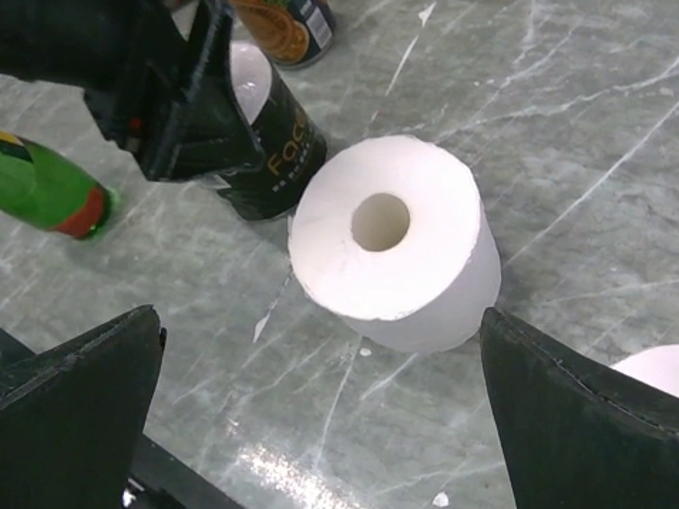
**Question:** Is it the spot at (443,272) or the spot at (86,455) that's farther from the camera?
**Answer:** The spot at (443,272)

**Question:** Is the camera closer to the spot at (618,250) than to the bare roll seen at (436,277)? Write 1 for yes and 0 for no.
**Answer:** 0

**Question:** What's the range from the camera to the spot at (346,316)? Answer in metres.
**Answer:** 0.300 m

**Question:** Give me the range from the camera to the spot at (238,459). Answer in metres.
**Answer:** 0.401 m

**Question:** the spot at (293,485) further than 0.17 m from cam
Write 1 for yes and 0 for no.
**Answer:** 1

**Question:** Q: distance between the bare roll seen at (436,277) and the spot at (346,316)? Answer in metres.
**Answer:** 0.052 m

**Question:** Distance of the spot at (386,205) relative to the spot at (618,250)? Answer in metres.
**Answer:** 0.162 m

